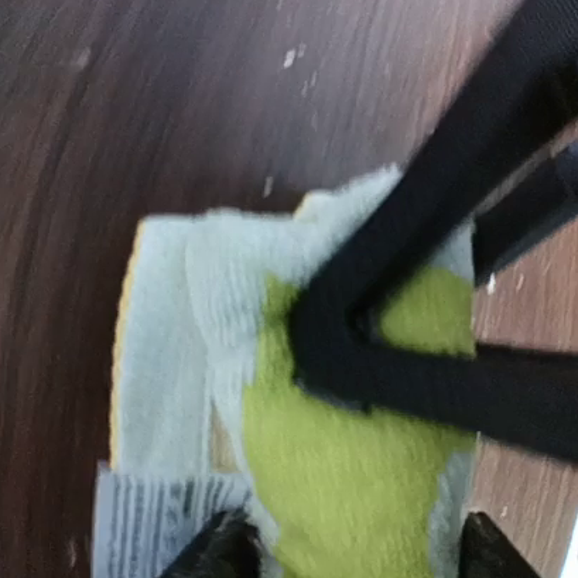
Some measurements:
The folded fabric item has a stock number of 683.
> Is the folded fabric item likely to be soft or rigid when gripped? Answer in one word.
Soft
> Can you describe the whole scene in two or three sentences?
A folded, pale and yellow-green fabric item sits on a brown wood-grain surface, with a label bearing dark stripes at the lower left. Black gripper parts reach in from the right and overlap the fabric. The picture is somewhat blurry.
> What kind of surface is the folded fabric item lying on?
The folded fabric item is lying on a brown wooden-looking surface.
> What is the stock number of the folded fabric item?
It is 683.
> vertical offset of the yellow towel at (346,506) from the tool axis in the tool frame? Measure in centimetres. Tell me briefly.
Just 2.4 cm up.
